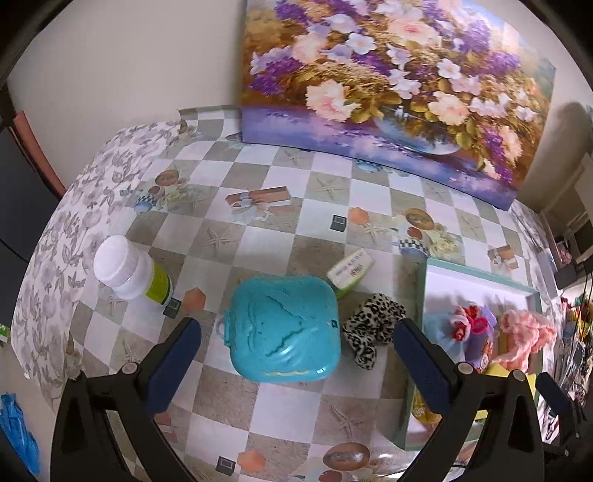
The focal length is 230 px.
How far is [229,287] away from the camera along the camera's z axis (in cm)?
26.1

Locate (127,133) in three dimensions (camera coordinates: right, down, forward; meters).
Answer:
(-0.480, -0.346, 0.445)

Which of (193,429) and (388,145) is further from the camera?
(388,145)

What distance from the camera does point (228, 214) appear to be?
310 millimetres

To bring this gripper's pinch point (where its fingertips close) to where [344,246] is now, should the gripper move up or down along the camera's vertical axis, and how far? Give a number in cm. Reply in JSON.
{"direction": "up", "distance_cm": 4.5}

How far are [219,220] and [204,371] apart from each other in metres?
0.20

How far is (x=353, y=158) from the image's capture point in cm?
37.3

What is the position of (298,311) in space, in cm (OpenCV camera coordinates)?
(0.2, 4.1, 16.1)

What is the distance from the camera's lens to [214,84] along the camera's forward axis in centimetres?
38.1

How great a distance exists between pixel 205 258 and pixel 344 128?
299 millimetres

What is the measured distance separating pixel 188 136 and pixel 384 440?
2.038 feet

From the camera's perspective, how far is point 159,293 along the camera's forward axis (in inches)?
8.63

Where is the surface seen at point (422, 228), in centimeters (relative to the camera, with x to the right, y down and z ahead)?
(19.4, -4.0, 30.6)

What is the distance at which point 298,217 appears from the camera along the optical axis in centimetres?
30.8

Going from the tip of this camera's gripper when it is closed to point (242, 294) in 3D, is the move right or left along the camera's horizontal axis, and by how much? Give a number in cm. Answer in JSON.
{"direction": "left", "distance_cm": 4.1}

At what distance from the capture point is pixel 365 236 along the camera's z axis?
0.30 meters

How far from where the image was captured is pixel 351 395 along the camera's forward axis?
0.21 metres

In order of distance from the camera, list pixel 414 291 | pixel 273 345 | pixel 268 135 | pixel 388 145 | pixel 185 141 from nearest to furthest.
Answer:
pixel 273 345 < pixel 414 291 < pixel 388 145 < pixel 268 135 < pixel 185 141

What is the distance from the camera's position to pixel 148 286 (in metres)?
0.20

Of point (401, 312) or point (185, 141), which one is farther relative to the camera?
point (185, 141)

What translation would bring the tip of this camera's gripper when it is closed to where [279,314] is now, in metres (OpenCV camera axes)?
(-0.012, 0.009, 0.030)

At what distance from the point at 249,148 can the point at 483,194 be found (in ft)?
1.57

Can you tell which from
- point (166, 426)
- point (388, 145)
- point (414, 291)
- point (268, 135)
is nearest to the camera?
point (166, 426)

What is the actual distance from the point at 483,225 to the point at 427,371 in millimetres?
400

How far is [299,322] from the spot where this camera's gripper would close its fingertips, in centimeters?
3.2

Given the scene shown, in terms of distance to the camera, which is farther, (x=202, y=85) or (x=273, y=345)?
(x=202, y=85)

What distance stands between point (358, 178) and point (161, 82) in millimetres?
532
